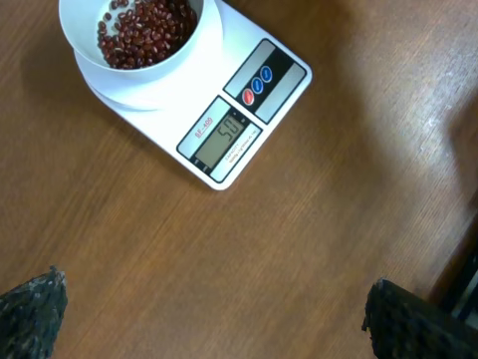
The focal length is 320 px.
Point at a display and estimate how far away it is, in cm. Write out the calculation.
Location: (228, 130)
Edges: (203, 161), (236, 120)
Size in pixels = √((236 - 203)² + (161 - 120)²) = 53 px
Physical size ≈ 5.2 cm
Depth = focal length · physical size / size in pixels = 320 · 5.2 / 53 = 31.4 cm
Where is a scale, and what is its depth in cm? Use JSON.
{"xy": [224, 98], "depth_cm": 31.3}
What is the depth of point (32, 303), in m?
0.078
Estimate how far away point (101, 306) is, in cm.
31.8
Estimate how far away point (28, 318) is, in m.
0.077
